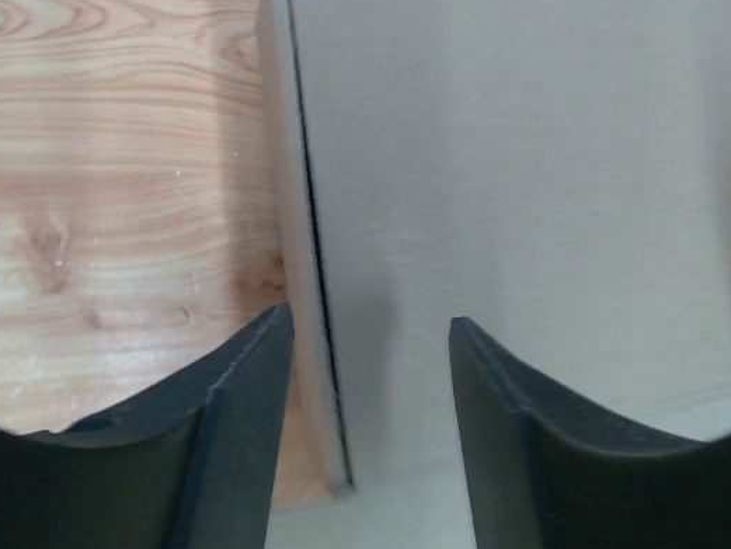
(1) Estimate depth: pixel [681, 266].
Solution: It's 0.211 m away.
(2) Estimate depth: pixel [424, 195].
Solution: It's 0.189 m away.
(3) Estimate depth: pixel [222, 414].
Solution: It's 0.084 m away.
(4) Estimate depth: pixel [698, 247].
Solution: It's 0.213 m away.
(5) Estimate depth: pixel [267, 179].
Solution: It's 0.239 m away.
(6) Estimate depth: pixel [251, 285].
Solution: It's 0.238 m away.
